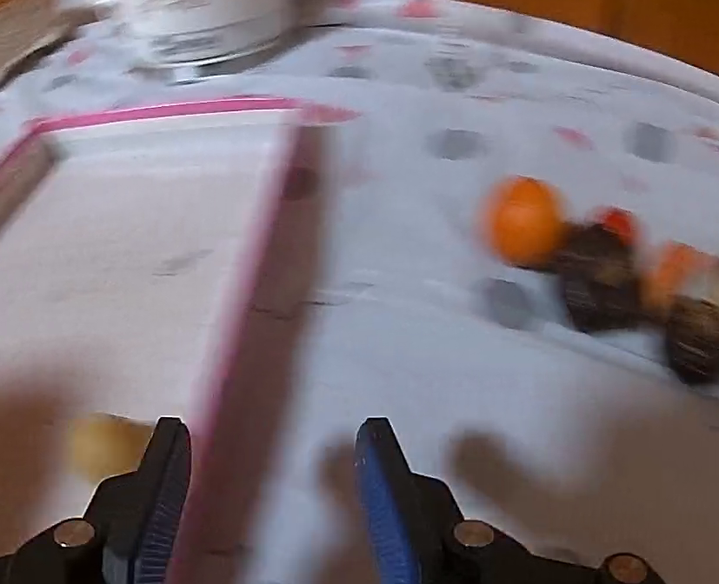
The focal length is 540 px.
the orange at (523, 217) camera distance = 21.7cm
the spot at (517, 23) camera distance = 39.9cm
the pink-rimmed tray at (258, 256) camera distance = 20.3cm
the small tan round fruit at (102, 443) camera distance = 14.8cm
the spot at (43, 371) camera distance = 19.3cm
the spot at (694, 122) camera distance = 34.5cm
